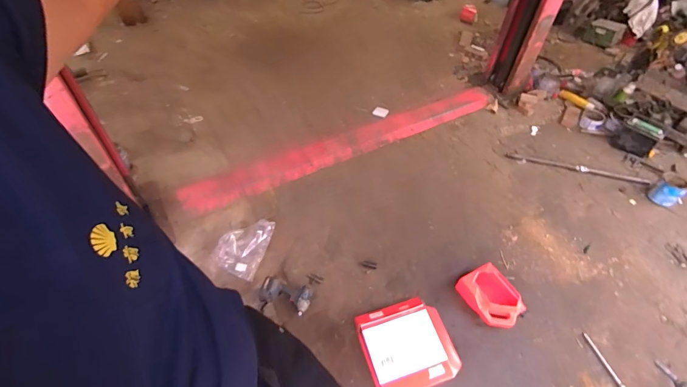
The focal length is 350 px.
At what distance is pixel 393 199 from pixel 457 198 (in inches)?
15.41

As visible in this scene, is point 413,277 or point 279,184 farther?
point 279,184

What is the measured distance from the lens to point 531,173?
7.218 feet

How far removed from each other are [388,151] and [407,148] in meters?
0.135

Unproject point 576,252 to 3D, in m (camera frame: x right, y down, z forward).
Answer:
(1.184, 0.302, 1.804)

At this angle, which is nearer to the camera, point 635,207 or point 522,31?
point 635,207

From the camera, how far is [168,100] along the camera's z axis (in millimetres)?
2597

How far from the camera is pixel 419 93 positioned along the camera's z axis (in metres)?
2.762

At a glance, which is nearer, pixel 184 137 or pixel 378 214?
pixel 378 214

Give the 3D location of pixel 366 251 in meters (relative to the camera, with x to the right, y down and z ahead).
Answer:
(0.123, 0.303, 1.867)

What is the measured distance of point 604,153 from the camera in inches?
89.24

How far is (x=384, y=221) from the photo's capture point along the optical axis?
1.968 m

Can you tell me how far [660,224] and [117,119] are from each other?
335.4 cm

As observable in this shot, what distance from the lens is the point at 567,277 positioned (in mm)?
1700

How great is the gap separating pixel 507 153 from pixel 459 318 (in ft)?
4.158

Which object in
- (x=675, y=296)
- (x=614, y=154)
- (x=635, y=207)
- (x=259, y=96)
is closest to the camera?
(x=675, y=296)

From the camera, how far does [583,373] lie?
1.401 m

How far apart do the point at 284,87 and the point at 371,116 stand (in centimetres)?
76.4

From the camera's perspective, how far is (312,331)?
5.208ft

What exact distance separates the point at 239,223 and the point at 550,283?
5.219 ft

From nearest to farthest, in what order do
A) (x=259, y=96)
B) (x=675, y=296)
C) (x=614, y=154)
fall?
(x=675, y=296), (x=614, y=154), (x=259, y=96)

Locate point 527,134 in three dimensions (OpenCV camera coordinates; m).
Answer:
(1.260, -0.406, 2.427)

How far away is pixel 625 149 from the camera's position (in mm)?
2270
